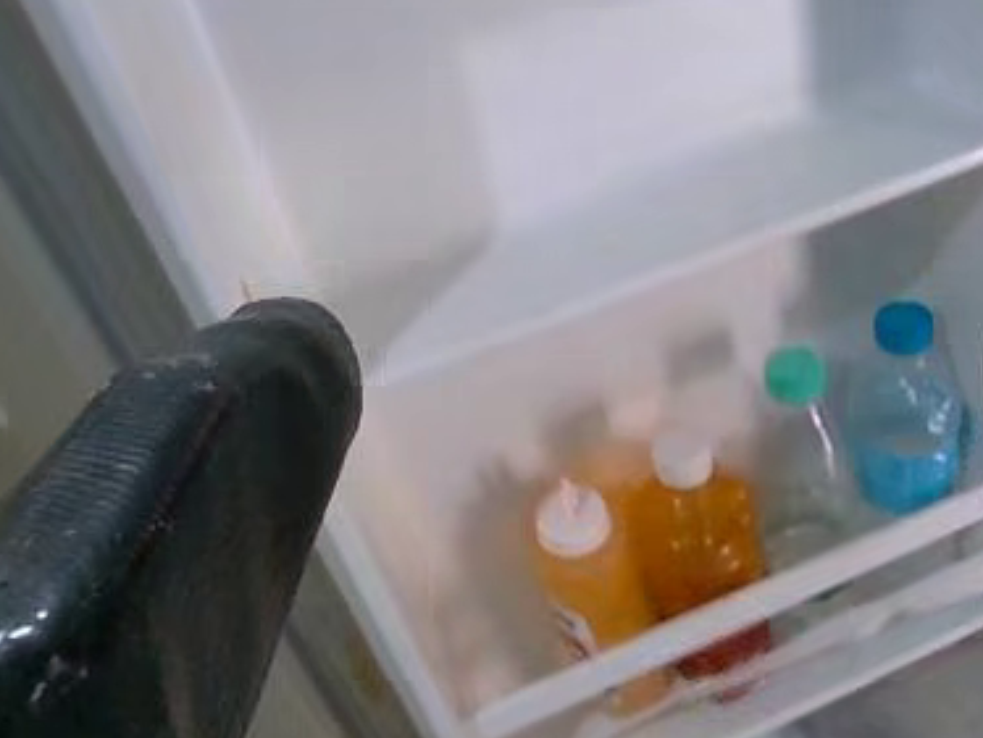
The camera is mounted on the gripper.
> 2 cm: is the white cap at pixel column 571, row 523 wider than that?
yep
